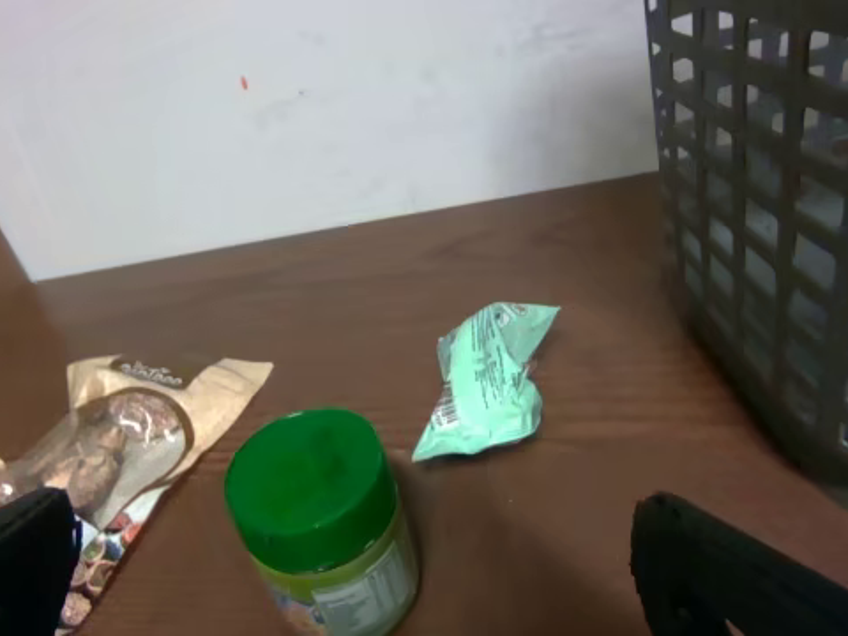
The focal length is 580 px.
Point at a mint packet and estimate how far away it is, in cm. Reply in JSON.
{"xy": [486, 408], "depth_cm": 29.3}
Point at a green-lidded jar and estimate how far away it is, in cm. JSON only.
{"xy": [315, 504], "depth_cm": 21.2}
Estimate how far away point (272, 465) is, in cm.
23.4
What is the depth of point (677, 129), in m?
0.290
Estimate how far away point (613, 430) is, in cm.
31.1
